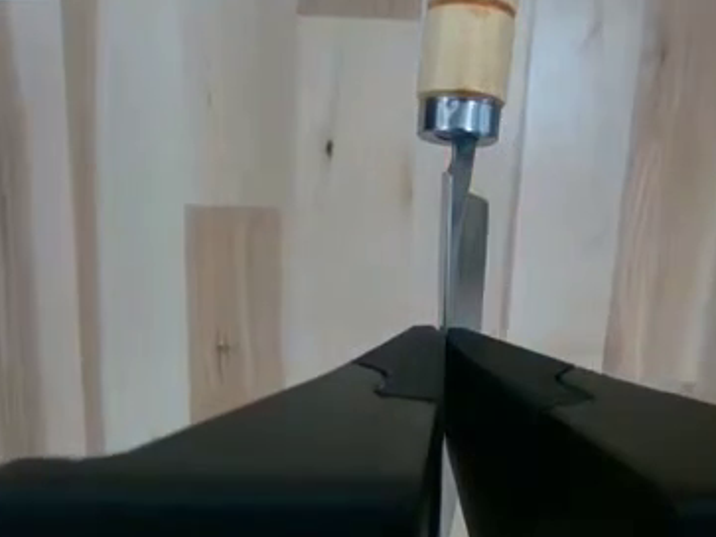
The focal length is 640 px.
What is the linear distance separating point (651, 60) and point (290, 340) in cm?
18.4

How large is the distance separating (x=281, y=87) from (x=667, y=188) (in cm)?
16.2

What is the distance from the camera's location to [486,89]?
0.362 ft

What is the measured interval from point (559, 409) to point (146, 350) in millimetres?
232

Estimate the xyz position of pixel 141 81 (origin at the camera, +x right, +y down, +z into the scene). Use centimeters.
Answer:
(-8.2, -7.1, 24.3)

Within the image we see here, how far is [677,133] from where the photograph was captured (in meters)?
0.25

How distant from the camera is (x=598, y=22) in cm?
24.3

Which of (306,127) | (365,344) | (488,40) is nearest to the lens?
(488,40)

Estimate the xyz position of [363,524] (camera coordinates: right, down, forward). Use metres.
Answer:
(0.000, 0.014, 0.037)

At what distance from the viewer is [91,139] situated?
248 mm

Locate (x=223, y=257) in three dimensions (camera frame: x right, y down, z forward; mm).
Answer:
(-54, -5, 260)

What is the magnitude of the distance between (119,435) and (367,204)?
0.472 ft

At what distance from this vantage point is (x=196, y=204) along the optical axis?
255mm

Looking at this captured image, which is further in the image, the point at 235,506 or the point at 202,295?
the point at 202,295

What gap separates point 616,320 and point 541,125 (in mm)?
90

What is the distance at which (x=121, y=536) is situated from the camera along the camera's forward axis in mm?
38

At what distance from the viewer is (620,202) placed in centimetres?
26.0

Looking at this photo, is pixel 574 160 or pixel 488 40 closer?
pixel 488 40

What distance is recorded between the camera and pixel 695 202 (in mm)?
261

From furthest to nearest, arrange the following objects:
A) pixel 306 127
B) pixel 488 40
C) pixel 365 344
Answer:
1. pixel 365 344
2. pixel 306 127
3. pixel 488 40

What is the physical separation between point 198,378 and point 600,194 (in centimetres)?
18.3

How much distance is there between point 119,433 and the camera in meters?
0.28
